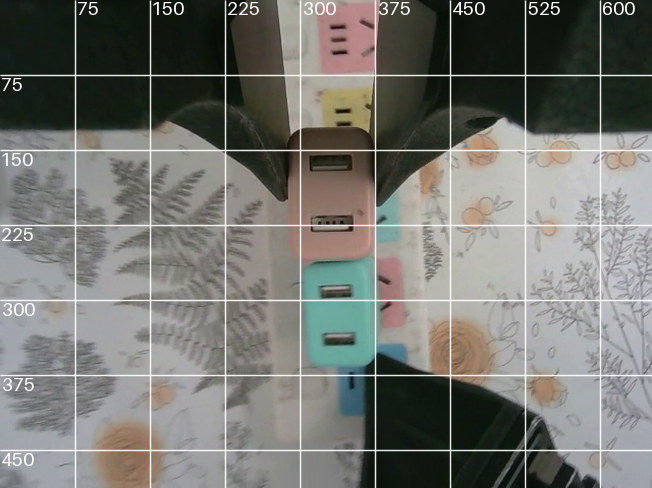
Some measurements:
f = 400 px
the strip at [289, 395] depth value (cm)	20
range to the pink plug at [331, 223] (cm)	11
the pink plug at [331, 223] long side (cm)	4
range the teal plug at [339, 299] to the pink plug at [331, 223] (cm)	4
